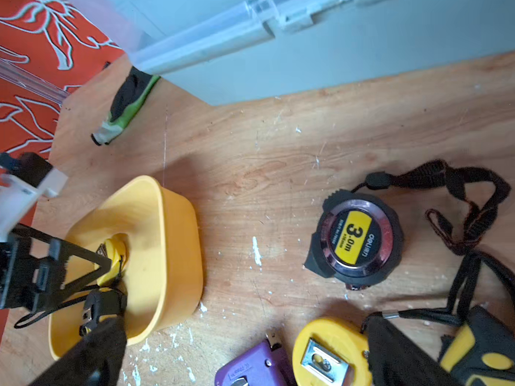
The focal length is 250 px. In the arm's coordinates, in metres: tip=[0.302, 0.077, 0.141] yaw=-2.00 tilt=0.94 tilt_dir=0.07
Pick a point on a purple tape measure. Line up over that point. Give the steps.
Purple tape measure: pixel (256, 378)
Where the gripper would land: (342, 307)
Gap right in the image ≈ -0.064 m
Gap up in the image ≈ -0.049 m
Image right, in the arm's axes = (cos(yaw), sin(yaw)) = (cos(-2.00), sin(-2.00)) = (-0.416, -0.909)
Image up, in the arm's axes = (-sin(yaw), cos(yaw)) = (0.909, -0.416)
Move = gap right × image right + gap up × image up = -0.064 × (-0.416, -0.909) + (-0.049) × (0.909, -0.416) = (-0.018, 0.079) m
Goal = tip + move = (0.302, 0.077) + (-0.018, 0.079) = (0.284, 0.156) m
Length of the move = √((-0.018)² + 0.079²) = 0.081 m
Lined up already (within 0.02 m)? 0.081 ≥ 0.02, so no
